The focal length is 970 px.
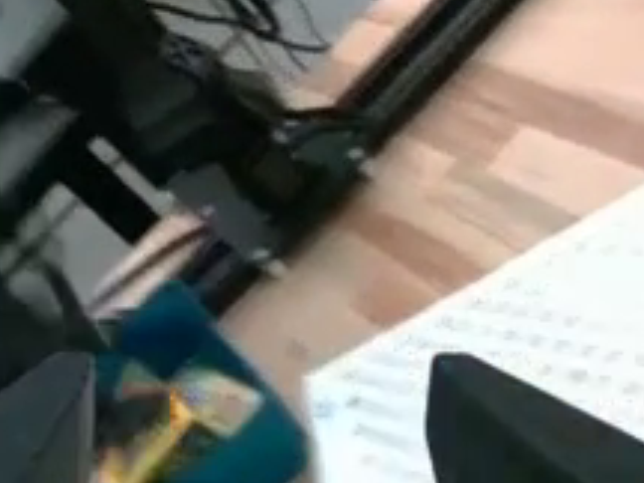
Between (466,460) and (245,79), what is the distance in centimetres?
66.0

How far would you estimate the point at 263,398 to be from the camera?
59.7cm

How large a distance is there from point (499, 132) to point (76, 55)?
0.556 m

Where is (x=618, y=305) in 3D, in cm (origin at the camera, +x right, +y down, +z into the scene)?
(10.9, 2.4, 38.7)

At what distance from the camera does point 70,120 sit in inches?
42.54

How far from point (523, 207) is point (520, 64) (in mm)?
148

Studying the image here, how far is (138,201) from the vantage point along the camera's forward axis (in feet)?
5.671

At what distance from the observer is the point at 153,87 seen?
27.34 inches

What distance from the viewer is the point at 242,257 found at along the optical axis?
30.20 inches

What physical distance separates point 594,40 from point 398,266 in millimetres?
214

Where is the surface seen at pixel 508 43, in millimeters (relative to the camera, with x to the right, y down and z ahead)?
(140, -154, 782)

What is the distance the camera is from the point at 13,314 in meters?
0.406

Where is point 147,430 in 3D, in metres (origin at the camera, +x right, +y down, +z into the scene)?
(-0.117, 0.126, 0.637)

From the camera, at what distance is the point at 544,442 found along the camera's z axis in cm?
8.5

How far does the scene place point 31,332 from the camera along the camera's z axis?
40.3cm

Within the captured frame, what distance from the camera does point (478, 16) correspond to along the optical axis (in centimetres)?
80.0

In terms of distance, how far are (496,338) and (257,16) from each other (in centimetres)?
139.9

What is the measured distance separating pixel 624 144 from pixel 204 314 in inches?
11.74
